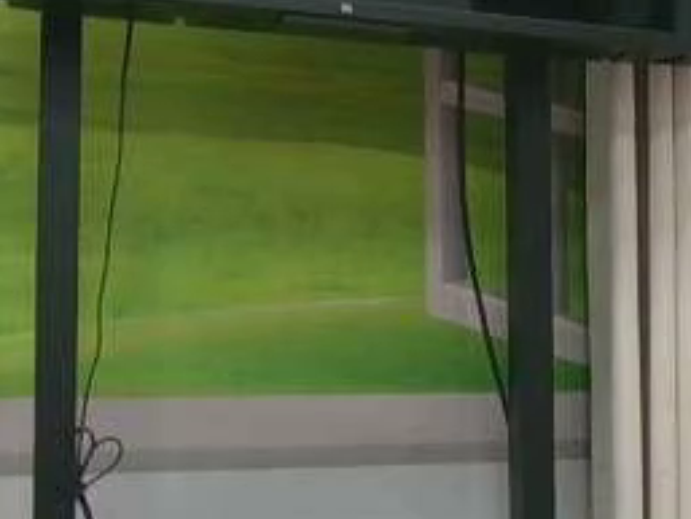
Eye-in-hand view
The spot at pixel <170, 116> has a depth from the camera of 1.239 m.
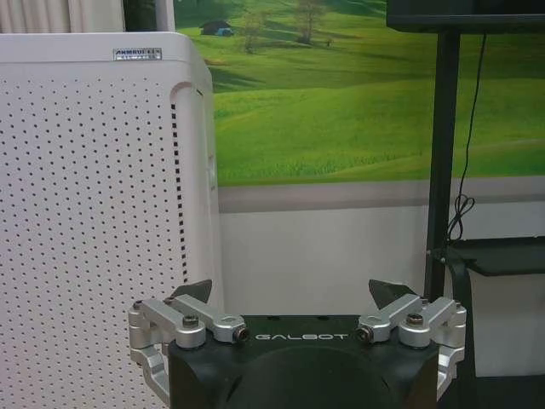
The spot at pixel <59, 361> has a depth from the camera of 0.575 m.
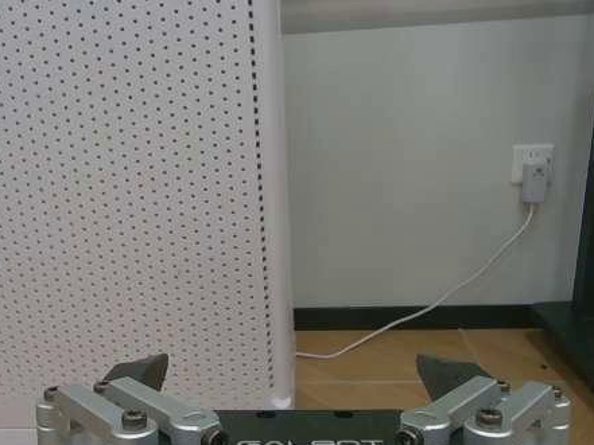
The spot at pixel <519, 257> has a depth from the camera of 1.251 m.
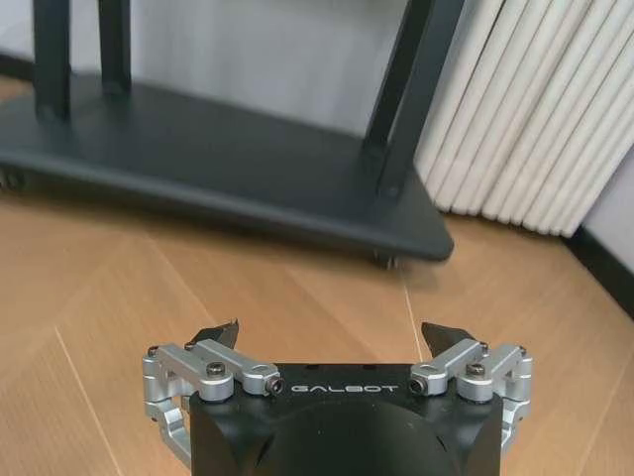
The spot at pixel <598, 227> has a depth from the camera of 0.804 m.
